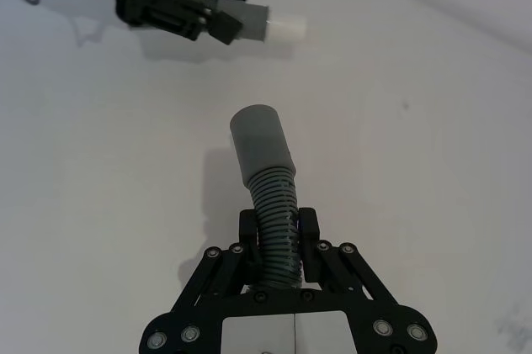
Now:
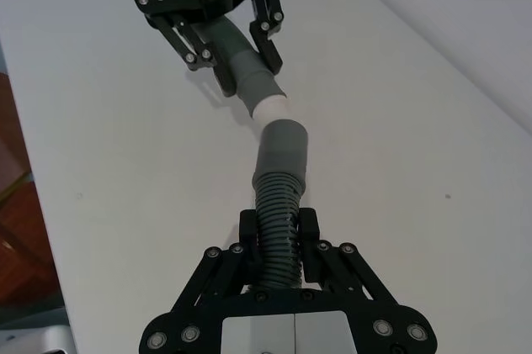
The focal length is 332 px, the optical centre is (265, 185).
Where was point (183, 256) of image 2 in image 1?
[129, 273]
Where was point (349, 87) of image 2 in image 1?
hidden
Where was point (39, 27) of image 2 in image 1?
out of view
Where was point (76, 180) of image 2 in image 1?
out of view
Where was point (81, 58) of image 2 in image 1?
out of view
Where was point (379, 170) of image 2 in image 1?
[321, 88]
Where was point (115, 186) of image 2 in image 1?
[6, 223]
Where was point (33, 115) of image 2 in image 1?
out of view
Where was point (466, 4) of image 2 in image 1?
out of view
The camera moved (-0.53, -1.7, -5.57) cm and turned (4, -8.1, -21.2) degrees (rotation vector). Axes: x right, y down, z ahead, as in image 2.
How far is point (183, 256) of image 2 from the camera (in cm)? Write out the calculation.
Same point in image 1: (129, 273)
Lens distortion: small
Without the rotation = (129, 273) rotated by (-4, 8.1, 21.2) degrees = (153, 247)
Parallax in x = 153 − 183 = -30 px
Pixels from centre = 153 − 265 = -112 px
Depth = (focal length × move right − pixels from centre × move ahead) ÷ parallax = (332 × (-0.53) − (-112) × (-5.57)) ÷ (-30) = (-175.96 − 623.84) ÷ (-30) = -799.8 ÷ (-30) = 26.7 cm
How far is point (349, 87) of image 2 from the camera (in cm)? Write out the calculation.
Same point in image 1: hidden, so can't triangulate
Estimated depth ≈ 36.2 cm
